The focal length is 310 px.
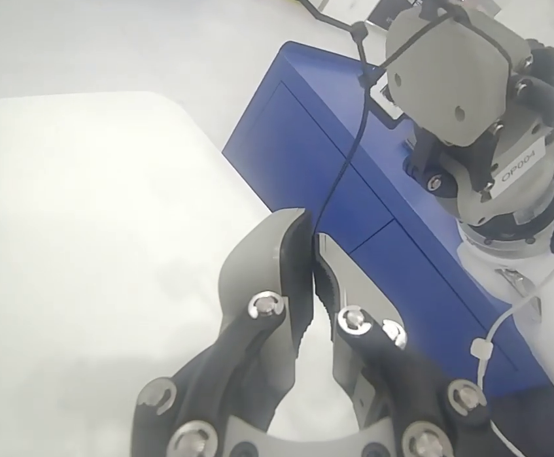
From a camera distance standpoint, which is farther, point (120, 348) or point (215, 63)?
point (215, 63)

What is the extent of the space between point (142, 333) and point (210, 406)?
0.262 metres

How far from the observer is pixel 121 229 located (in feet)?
1.140

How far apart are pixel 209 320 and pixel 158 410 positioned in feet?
0.911

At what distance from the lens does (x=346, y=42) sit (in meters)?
4.172

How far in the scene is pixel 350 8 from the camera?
13.744 feet

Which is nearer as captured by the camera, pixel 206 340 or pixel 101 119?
pixel 206 340

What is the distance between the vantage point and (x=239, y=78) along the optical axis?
2162 mm

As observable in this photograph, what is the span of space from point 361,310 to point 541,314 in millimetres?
252

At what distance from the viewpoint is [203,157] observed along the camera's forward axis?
0.473 m

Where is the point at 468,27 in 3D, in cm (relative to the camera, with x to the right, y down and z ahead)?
(6.3, -6.7, 9.7)

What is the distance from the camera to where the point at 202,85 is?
1896 millimetres

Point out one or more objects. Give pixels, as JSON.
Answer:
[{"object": "thin black zip tie", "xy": [362, 127]}]

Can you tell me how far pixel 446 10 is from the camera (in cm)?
9.9

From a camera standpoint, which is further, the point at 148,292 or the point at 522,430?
the point at 522,430

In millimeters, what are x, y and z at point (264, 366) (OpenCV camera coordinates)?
(-3, 37, 84)

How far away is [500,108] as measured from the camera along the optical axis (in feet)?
0.335

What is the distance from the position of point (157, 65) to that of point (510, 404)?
2.049m
